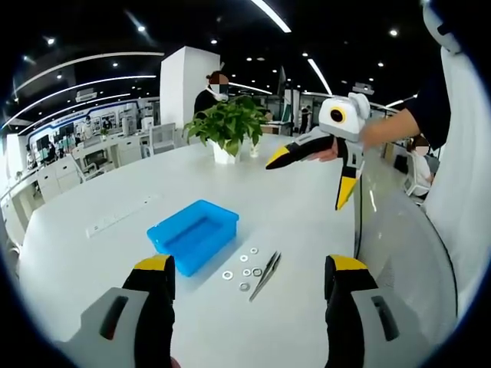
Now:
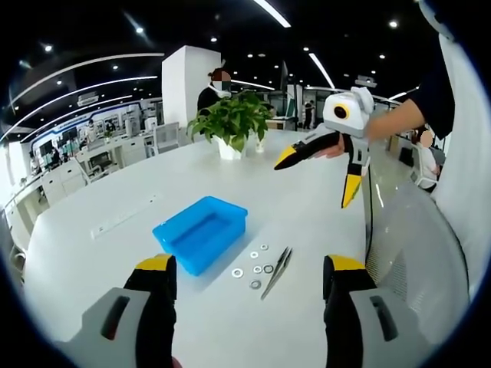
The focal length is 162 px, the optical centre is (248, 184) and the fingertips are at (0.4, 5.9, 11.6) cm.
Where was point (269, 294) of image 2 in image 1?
[257, 297]
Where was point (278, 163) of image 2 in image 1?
[270, 162]
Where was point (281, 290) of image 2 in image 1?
[270, 293]
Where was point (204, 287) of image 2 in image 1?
[196, 288]
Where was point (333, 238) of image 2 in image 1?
[324, 241]
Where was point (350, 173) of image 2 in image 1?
[344, 175]
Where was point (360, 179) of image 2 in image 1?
[354, 182]
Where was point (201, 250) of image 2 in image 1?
[193, 252]
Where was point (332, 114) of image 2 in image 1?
[328, 117]
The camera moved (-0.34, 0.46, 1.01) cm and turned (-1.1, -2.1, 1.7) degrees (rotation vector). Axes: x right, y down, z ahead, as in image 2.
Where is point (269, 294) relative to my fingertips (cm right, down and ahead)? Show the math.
In image 1: (257, 297)
Lens distortion: too large to triangulate
Depth ≈ 20.6 cm
Right of the camera ≈ 3.3 cm
Down from the camera ≈ 17.0 cm
From the fingertips = (right, down, depth) - fingertips = (3.3, 17.0, 20.6) - (0.4, 5.9, 11.6) = (2.9, 11.1, 9.0) cm
Would the fingertips close on that exact spot? no
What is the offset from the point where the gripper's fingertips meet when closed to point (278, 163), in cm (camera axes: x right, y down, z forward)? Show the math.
In image 1: (270, 162)
Lens distortion: small
Corrected for the turn = (270, 162) rotated by (1.1, 2.1, -1.7) degrees = (275, 158)
Shift in y = 158 - 163 = -5 px, too small to triangulate
Depth ≈ 26.4 cm
Right of the camera = (x - centre x) · depth / focal length = (278 - 248) · 26.4 / 162 = 4.9 cm
Down from the camera = (y - centre y) · depth / focal length = (163 - 184) · 26.4 / 162 = -3.4 cm
From the fingertips = (right, down, depth) - fingertips = (4.9, -3.4, 26.4) - (0.4, 5.9, 11.6) = (4.5, -9.3, 14.8) cm
Would the fingertips close on that exact spot? no
